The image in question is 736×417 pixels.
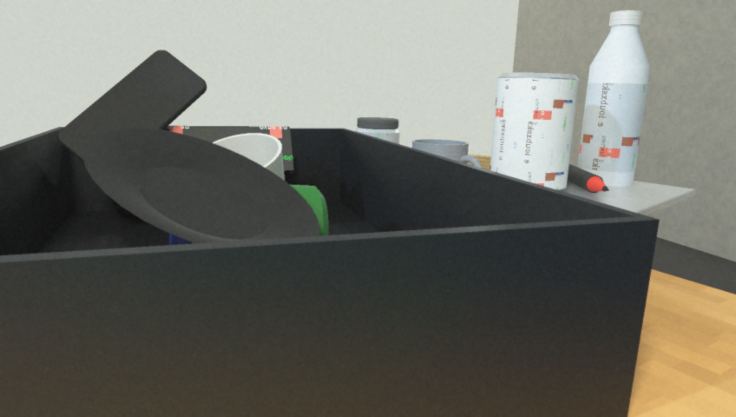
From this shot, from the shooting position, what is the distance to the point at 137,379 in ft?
0.668

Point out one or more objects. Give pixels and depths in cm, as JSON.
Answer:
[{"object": "bottle", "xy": [615, 102], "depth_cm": 52.5}, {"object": "plate", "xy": [195, 187], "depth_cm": 37.1}, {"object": "marker", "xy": [586, 180], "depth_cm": 49.9}, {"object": "phone", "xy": [137, 101], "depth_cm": 56.8}]

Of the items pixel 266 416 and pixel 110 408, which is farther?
pixel 266 416

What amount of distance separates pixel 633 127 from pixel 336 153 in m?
0.435

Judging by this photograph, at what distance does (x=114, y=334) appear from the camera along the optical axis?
0.197 metres

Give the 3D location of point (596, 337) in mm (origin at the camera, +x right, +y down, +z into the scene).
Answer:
(123, 69, 278)

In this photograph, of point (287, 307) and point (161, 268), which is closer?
point (161, 268)

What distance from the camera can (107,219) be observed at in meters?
0.688

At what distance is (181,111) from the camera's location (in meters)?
0.575

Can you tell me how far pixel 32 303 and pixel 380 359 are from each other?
141 millimetres

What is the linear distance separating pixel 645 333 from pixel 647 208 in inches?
4.19

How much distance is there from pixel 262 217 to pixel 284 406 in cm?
17.7

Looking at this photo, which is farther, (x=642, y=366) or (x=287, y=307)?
(x=642, y=366)

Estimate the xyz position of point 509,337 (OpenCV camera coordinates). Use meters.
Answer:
(0.071, 0.064, 0.259)

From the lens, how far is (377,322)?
233 mm

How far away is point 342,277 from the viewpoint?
222 mm

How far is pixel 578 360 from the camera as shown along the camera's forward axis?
0.911 feet

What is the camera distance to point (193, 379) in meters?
0.211
